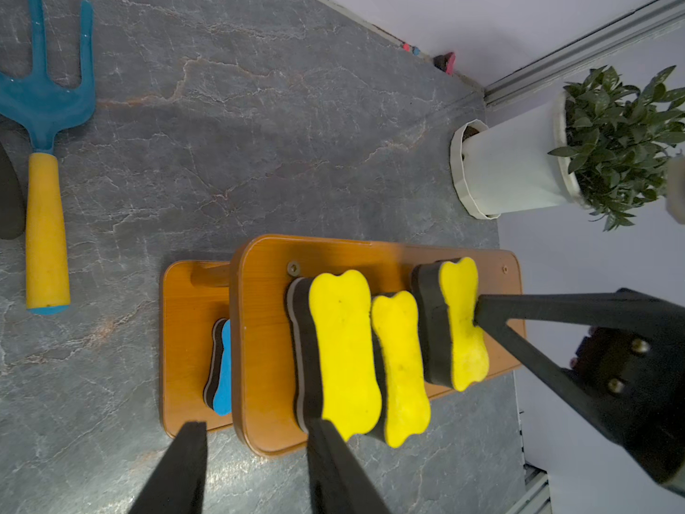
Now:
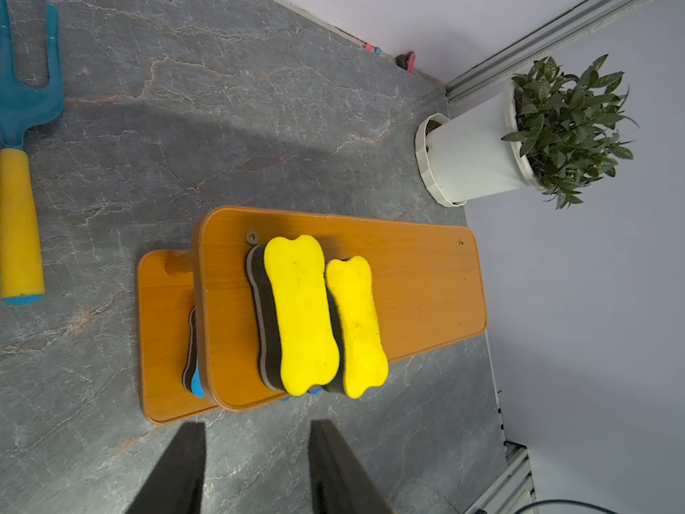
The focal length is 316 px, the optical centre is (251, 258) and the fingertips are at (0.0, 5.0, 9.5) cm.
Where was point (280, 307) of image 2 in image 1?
[323, 350]
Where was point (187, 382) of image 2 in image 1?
[209, 398]
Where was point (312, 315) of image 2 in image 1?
[355, 359]
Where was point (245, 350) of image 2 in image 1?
[282, 391]
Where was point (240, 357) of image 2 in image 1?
[276, 399]
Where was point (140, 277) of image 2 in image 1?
[165, 288]
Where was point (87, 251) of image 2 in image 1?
[113, 259]
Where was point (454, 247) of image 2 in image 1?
[497, 275]
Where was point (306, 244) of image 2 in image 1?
[352, 280]
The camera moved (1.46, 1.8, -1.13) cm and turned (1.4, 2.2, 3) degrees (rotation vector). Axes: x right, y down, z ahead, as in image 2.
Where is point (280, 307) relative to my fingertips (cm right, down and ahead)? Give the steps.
In image 1: (323, 350)
Lens distortion: small
Corrected for the turn = (323, 350) rotated by (-1.4, -2.2, -3) degrees = (316, 354)
Disparity in y = 354 - 307 = 47 px
Pixels from centre = 354 - 258 = 96 px
Depth = (focal length · move down - pixels from centre · move ahead) / disparity = (316 · 1.8 - 96 · (-1.13)) / 47 = (568.8 - (-108.48)) / 47 = 677.28 / 47 = 14.4 cm
Right of the camera = (x - centre x) · depth / focal length = (280 - 251) · 14.4 / 316 = 1.3 cm
Down from the camera = (y - centre y) · depth / focal length = (307 - 258) · 14.4 / 316 = 2.2 cm
From the fingertips = (right, down, depth) - fingertips = (1.3, 2.2, 14.4) - (0.0, 5.0, 9.5) = (1.3, -2.8, 4.9) cm
Between the fingers? no
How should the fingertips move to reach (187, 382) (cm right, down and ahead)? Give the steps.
In image 1: (209, 398)
Lens distortion: small
Corrected for the turn = (209, 398) rotated by (-1.4, -2.2, -3) degrees = (204, 411)
Disparity in y = 411 - 382 = 29 px
Pixels from centre = 411 - 258 = 153 px
Depth = (focal length · move down - pixels from centre · move ahead) / disparity = (316 · 1.8 - 153 · (-1.13)) / 29 = (568.8 - (-172.89)) / 29 = 741.69 / 29 = 25.6 cm
Right of the camera ≈ -5.2 cm
Down from the camera ≈ 9.4 cm
From the fingertips = (right, down, depth) - fingertips = (-5.2, 9.4, 25.6) - (0.0, 5.0, 9.5) = (-5.2, 4.4, 16.1) cm
Between the fingers? no
